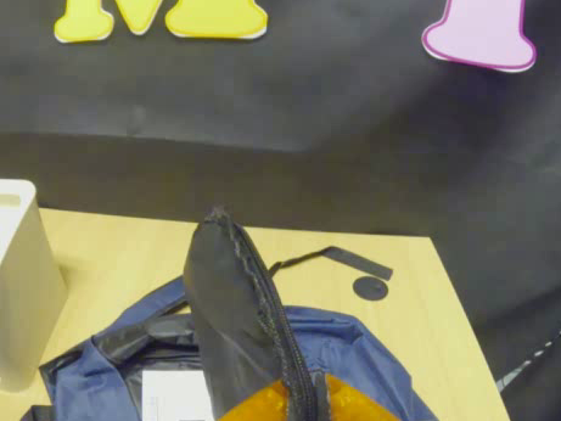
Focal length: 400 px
- How far into the scene is the spot at pixel (504, 310), counting from the camera? A rough figure will do.
- Roughly 29in
- nearer the camera? the spot at pixel (449, 371) or the spot at pixel (136, 84)
- The spot at pixel (449, 371)
- The spot at pixel (38, 118) is how far from the camera? A rough figure will do.
- Roughly 25in
- In this photo, does the spot at pixel (251, 162) lie less than 50in from the point the shot was taken from?
- Yes
- Please report how much more distance separates the camera from the spot at pixel (317, 183) than from the spot at pixel (214, 352). A rough figure will do.
- Roughly 19in
